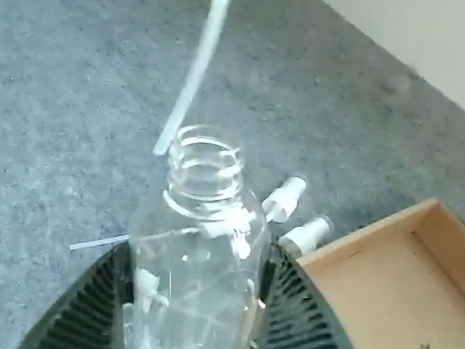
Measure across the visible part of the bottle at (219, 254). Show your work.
Physical size ≈ 4.4 cm
Edges: (132, 254), (267, 254)
Size in the image = 267 - 132 = 135 px
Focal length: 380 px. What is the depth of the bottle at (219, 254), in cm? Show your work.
Distance from the camera = focal length × physical size / size in the image = 380 × 4.4 / 135 = 12.4 cm
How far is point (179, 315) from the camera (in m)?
0.132
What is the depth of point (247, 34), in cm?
43.3
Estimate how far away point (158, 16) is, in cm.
42.8
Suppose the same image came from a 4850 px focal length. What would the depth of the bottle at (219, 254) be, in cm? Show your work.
Distance from the camera = focal length × physical size / size in the image = 4850 × 4.4 / 135 = 158.1 cm
